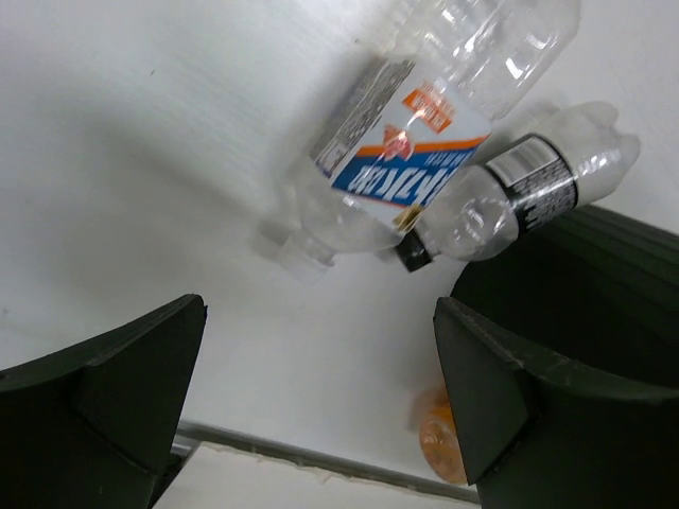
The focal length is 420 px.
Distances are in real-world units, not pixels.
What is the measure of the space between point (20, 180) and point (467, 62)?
263mm

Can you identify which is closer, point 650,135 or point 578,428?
point 578,428

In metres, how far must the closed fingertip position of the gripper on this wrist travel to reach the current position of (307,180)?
0.094

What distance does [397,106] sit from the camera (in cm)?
19.4

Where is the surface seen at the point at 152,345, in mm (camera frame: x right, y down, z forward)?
(-47, 23, 109)

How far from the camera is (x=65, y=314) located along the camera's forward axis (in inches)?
10.38

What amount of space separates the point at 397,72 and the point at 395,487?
42.7 centimetres

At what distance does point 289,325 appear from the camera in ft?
1.027

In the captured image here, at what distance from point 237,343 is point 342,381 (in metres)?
0.101

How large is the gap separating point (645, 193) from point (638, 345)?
0.201 meters

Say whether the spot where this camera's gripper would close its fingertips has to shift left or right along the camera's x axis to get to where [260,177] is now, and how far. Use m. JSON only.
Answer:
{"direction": "left", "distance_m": 0.038}

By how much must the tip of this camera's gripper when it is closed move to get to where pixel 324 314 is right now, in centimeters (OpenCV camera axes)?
(0.0, 2.6, 16.8)

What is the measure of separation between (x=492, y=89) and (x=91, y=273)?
277mm

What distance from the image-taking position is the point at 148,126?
22.5 centimetres

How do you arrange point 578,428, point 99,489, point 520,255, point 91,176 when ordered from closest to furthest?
point 578,428
point 99,489
point 91,176
point 520,255

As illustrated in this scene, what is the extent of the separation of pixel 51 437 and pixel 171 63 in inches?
7.77

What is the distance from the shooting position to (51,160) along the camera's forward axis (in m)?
0.221

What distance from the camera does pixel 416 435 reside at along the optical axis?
42.2 centimetres

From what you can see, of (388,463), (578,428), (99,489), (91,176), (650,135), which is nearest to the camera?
(578,428)

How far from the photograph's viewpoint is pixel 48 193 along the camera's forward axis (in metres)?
0.228

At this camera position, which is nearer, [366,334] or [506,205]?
[506,205]

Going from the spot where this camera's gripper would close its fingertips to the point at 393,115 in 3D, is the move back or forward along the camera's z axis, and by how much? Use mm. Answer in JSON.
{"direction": "forward", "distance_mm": 46}

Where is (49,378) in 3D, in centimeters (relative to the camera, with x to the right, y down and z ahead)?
(-5.1, 2.1, 7.4)

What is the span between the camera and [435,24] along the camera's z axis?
0.237m

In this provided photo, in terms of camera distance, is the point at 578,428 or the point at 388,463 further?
the point at 388,463

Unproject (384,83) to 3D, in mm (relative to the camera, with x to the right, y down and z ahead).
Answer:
(26, -85, 202)

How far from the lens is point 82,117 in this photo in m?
0.214
